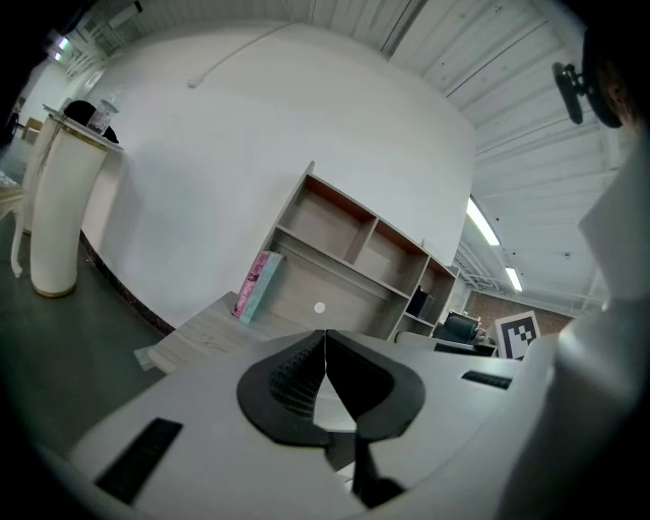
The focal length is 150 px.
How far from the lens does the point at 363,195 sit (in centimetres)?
66.5

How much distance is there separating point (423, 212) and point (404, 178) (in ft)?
0.692

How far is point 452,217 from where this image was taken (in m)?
0.782

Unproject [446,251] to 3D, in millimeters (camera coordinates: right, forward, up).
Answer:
(741, 784, 40)

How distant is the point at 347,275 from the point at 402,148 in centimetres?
76.3

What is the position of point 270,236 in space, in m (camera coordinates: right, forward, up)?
(-0.174, 0.484, 0.072)

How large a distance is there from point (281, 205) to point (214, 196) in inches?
11.84

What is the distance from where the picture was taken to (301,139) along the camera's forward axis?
0.598 m

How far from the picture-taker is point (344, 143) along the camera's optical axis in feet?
2.079

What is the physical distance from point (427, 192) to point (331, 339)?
961 millimetres

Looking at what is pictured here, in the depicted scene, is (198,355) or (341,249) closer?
(198,355)

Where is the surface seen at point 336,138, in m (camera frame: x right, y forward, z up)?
(0.062, 0.625, 0.574)

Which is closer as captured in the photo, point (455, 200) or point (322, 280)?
point (322, 280)

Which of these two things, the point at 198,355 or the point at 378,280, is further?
the point at 378,280

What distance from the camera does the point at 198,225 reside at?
545mm

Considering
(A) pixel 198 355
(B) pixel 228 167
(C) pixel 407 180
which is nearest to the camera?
(A) pixel 198 355

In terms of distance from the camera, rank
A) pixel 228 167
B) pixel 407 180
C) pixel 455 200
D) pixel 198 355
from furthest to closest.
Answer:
pixel 455 200
pixel 407 180
pixel 228 167
pixel 198 355

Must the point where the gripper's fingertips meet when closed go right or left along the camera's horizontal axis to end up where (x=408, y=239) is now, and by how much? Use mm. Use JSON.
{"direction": "right", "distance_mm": 339}

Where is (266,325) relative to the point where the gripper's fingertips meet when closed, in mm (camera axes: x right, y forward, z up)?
(-215, 401, -192)

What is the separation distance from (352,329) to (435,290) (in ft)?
1.665

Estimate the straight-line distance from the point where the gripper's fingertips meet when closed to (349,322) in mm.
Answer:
653

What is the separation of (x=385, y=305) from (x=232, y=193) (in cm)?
87.4

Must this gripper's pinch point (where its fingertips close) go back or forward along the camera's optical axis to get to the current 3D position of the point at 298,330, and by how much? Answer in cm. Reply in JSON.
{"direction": "forward", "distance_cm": 48.7}

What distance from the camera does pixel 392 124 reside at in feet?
2.206

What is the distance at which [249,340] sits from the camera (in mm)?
385

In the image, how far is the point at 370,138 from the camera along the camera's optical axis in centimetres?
65.4

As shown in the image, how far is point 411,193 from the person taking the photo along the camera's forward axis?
2.341 ft
